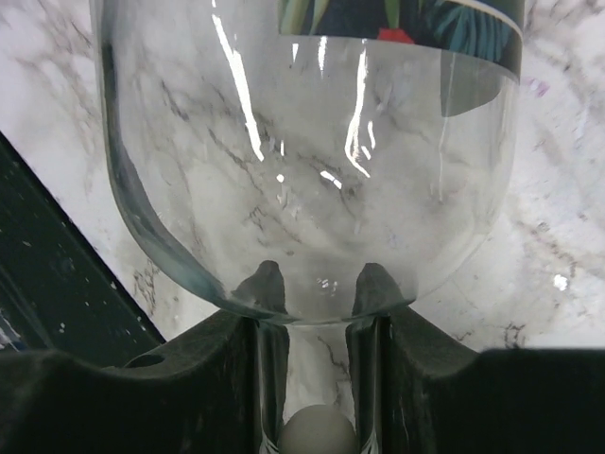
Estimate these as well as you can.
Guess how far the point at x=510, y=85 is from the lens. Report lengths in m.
0.149 m
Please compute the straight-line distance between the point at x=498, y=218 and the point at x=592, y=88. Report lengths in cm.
6.0 cm
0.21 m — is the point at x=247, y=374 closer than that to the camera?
yes
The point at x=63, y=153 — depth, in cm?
20.6 cm
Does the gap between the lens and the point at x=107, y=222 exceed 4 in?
yes
